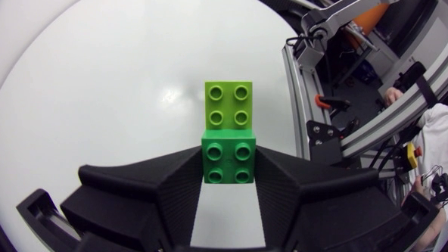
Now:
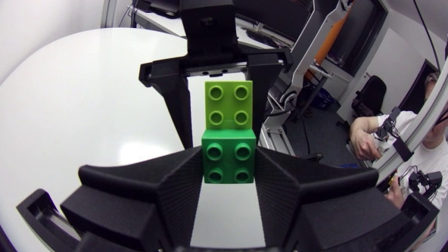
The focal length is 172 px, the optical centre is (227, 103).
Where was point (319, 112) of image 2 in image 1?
[361, 85]
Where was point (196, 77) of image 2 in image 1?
[237, 17]
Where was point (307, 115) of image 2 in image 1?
[349, 84]
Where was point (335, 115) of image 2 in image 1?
[376, 92]
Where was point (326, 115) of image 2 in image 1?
[367, 90]
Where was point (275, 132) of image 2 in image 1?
[308, 71]
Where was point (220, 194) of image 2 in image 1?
hidden
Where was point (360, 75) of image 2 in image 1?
[406, 57]
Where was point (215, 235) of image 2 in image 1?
hidden
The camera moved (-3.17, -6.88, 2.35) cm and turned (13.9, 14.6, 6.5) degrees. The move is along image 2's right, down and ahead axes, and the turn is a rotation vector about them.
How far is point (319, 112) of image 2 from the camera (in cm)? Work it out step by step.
In image 1: (361, 85)
Lens distortion: too large to triangulate
Depth by eye: about 258.5 cm
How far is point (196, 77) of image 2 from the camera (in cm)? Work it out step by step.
In image 1: (237, 17)
Lens distortion: too large to triangulate
Depth by eye: about 57.4 cm
